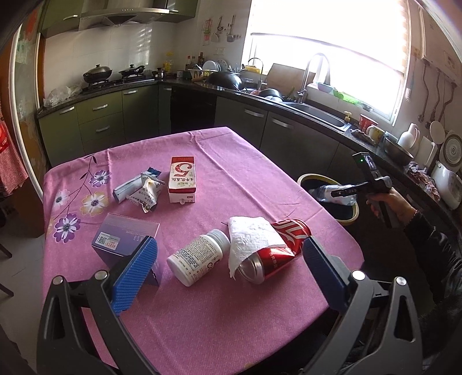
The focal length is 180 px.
The distance between the camera and the crushed red can at pixel x=277, y=260 comes out to 20 cm.
From where the picture was taken, the paper towel at pixel x=251, y=235 is about 22 cm away.
Comparing the bin at pixel x=306, y=177 with the red-and-white milk carton at pixel x=181, y=179, the nearer to the camera is the red-and-white milk carton.
Looking through the camera, the white pill bottle at pixel x=196, y=260 is about 20 cm away.
Given the purple box at pixel x=124, y=239 and the sink at pixel x=318, y=113, the farther one from the lens is the sink.
Given the pink tablecloth at pixel x=231, y=317 and the surface at x=303, y=191, the farther one from the lens is the surface at x=303, y=191.
Relative to the camera, the surface at x=231, y=133 sits at a depth of 58 cm.
The depth of the surface at x=108, y=86 is 117 cm.
